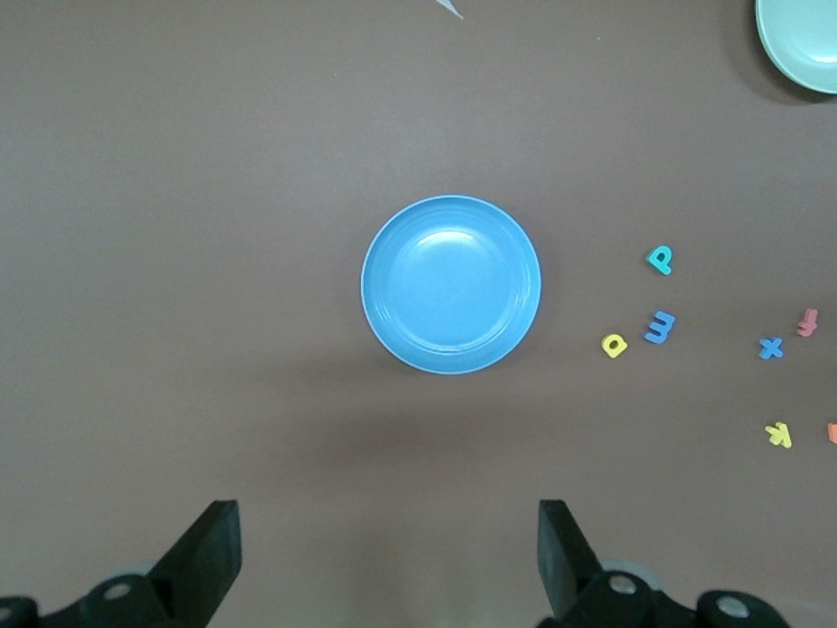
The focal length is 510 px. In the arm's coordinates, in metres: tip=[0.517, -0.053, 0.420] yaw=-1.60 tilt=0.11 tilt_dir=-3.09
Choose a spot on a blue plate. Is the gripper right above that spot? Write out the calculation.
Blue plate: at (451, 271)
Going straight down, the gripper lands at: (410, 304)
Offset right in the picture: about 0.048 m
Offset up in the picture: about 0.035 m
Picture right, in the arm's axes = (cos(yaw), sin(yaw)) = (cos(-1.60), sin(-1.60)) = (-0.029, -1.000)
Picture up, in the arm's axes = (-sin(yaw), cos(yaw)) = (1.000, -0.029)
Move = offset right * picture right + offset up * picture up = 0.048 * (-0.029, -1.000) + 0.035 * (1.000, -0.029) = (0.034, -0.049) m
Goal = tip + move = (0.517, -0.053) + (0.034, -0.049) = (0.551, -0.102) m
Distance to move = sqrt(0.034^2 + (-0.049)^2) = 0.060 m
Lined up (within 0.02 m)? 0.060 >= 0.02, so no
